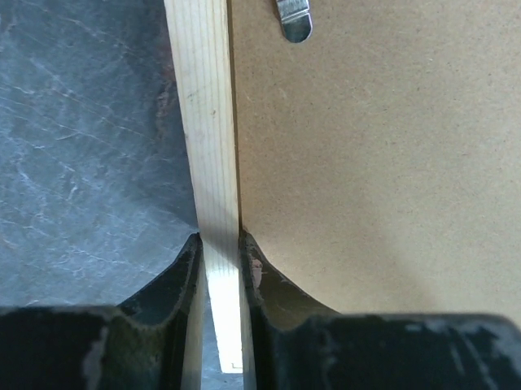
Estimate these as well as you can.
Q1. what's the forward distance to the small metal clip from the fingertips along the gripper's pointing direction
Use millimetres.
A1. 25 mm.

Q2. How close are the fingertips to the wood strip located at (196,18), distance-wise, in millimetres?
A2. 87 mm.

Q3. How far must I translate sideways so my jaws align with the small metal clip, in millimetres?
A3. Right: 24 mm.

